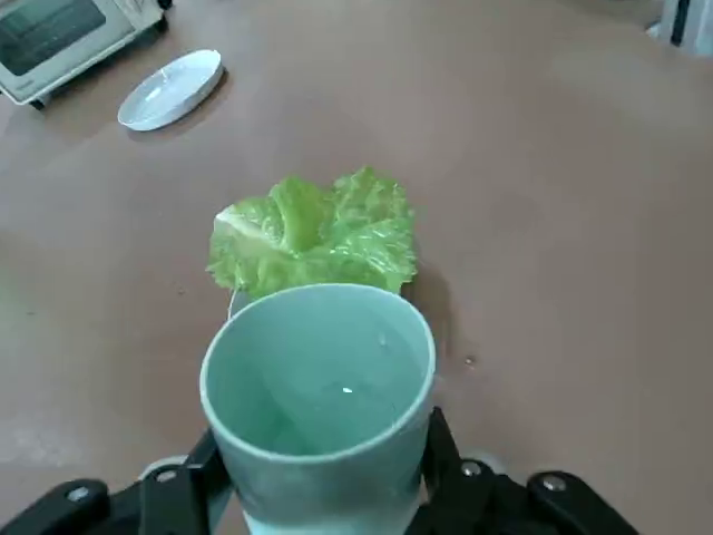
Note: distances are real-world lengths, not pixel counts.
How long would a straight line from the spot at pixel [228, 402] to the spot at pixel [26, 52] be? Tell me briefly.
roughly 107.0 centimetres
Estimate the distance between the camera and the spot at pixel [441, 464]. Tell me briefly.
11.0 centimetres from the camera.
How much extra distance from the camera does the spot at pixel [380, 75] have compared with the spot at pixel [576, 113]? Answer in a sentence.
I'd say 14.5 centimetres.
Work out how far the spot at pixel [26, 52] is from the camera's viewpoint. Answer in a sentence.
Its depth is about 85.8 centimetres.
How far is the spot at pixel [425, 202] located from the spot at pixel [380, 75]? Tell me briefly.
Just about 22.1 centimetres.
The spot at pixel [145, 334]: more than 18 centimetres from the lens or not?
Yep.
